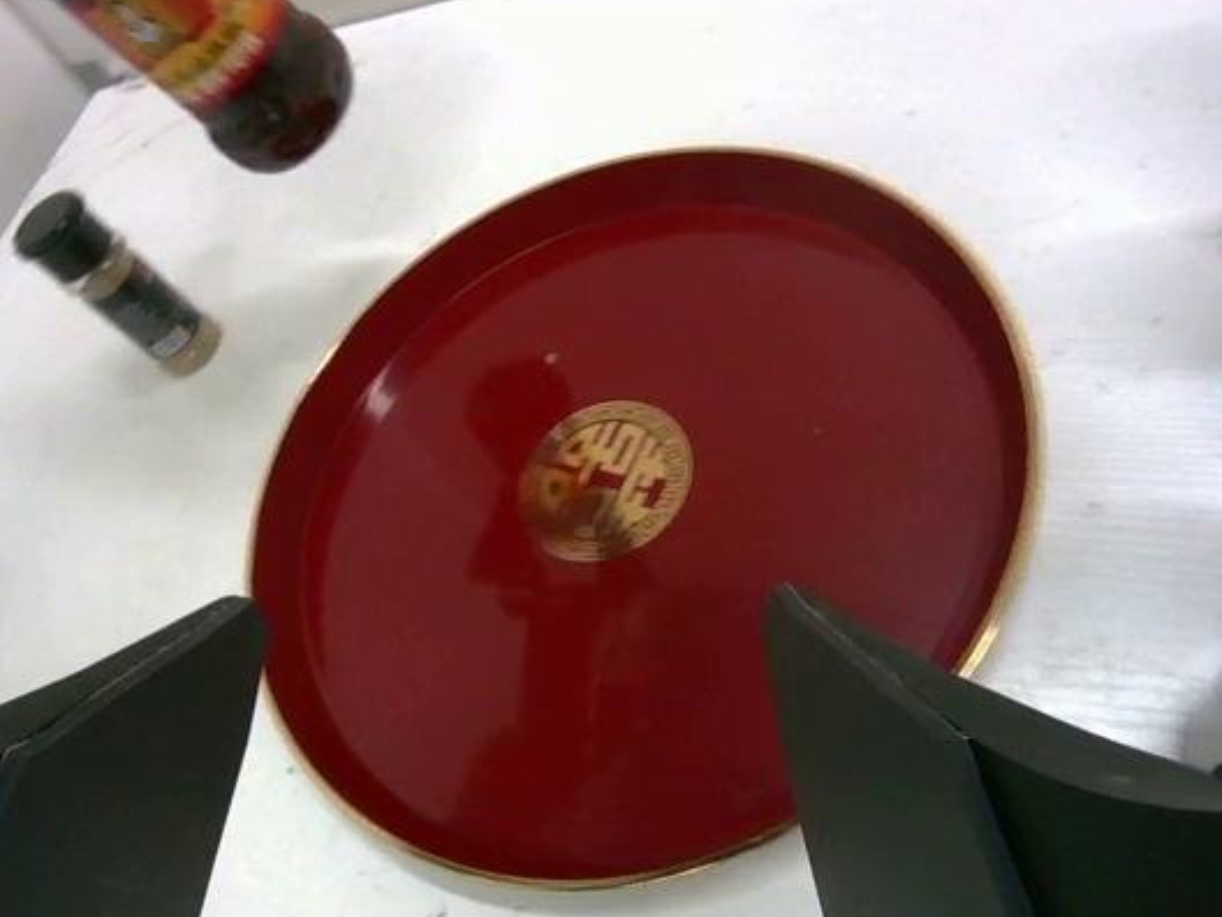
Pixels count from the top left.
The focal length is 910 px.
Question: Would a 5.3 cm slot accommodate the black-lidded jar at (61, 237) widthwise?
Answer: yes

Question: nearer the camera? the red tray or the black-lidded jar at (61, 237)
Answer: the red tray

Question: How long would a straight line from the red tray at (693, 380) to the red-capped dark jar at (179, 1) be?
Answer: about 23 cm

